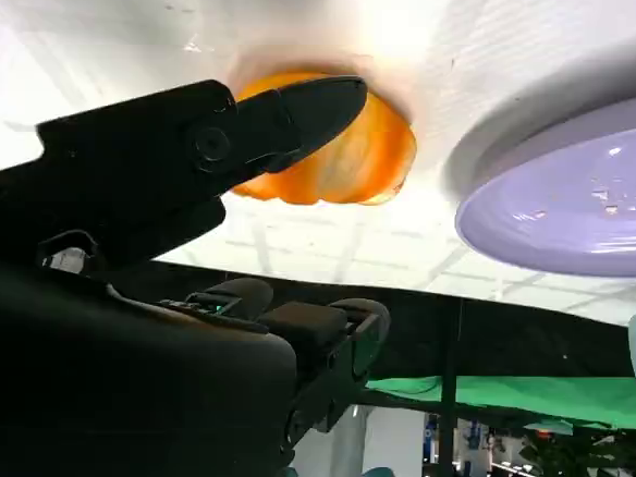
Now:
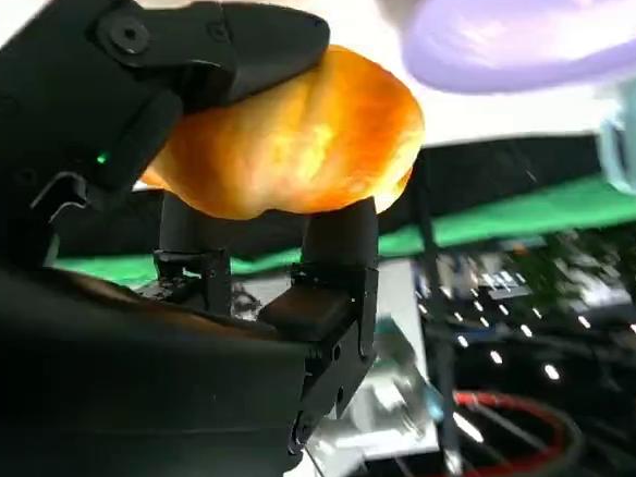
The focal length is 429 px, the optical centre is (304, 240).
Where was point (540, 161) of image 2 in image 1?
[576, 347]
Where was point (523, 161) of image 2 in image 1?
[559, 344]
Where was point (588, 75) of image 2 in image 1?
[619, 274]
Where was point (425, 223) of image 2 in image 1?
[448, 376]
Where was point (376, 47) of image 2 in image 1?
[438, 206]
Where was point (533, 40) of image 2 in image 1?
[571, 233]
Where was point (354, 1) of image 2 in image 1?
[429, 170]
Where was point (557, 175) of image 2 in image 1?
[592, 366]
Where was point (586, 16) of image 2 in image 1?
[618, 226]
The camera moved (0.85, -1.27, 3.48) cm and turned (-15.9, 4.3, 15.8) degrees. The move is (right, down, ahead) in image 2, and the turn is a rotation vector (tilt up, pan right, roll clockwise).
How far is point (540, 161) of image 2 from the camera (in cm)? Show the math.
Same point in image 1: (576, 347)
Lens distortion: small
With the camera's turn undone = (576, 347) rotated by (15.9, -4.3, -15.8) degrees = (533, 156)
Disparity in x = 533 − 540 = -7 px, too small to triangulate
Depth ≈ 77.3 cm
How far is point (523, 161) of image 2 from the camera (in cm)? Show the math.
Same point in image 1: (559, 344)
Lens distortion: small
With the camera's turn undone = (559, 344) rotated by (15.9, -4.3, -15.8) degrees = (518, 157)
Disparity in x = 518 − 523 = -5 px, too small to triangulate
Depth ≈ 77.1 cm
